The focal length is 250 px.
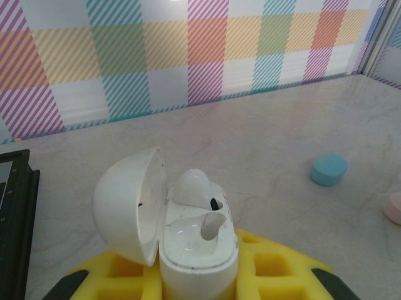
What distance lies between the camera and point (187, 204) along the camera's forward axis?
0.077 m

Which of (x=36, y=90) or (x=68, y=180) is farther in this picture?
(x=36, y=90)

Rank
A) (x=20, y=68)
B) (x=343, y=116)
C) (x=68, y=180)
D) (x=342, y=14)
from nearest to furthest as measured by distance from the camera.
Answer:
(x=68, y=180) → (x=20, y=68) → (x=343, y=116) → (x=342, y=14)

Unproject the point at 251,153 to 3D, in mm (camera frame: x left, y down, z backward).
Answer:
(-92, 6, -415)

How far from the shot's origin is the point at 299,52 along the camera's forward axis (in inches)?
24.79

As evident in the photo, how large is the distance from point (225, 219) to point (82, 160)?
37.3 centimetres

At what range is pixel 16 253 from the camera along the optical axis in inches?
9.55

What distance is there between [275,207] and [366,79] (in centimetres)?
60.7

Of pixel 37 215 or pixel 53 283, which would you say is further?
pixel 37 215

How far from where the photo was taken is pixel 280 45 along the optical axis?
0.593 metres

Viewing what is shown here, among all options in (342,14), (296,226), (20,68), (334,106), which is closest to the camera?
(296,226)

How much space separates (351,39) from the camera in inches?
27.10

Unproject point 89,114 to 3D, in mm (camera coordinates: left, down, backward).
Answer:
(212, -73, -485)

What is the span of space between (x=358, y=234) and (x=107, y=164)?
0.359 m

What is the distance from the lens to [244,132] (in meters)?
0.467

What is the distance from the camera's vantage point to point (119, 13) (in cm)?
41.1

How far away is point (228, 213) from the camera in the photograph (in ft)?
0.245

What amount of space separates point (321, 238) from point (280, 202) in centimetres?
6.5

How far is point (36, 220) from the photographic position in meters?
0.300

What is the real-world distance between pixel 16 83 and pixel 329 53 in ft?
2.436

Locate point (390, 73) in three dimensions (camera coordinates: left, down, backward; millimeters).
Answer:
(-578, -231, -726)

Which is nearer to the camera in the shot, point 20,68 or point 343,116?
point 20,68

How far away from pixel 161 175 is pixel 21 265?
249mm
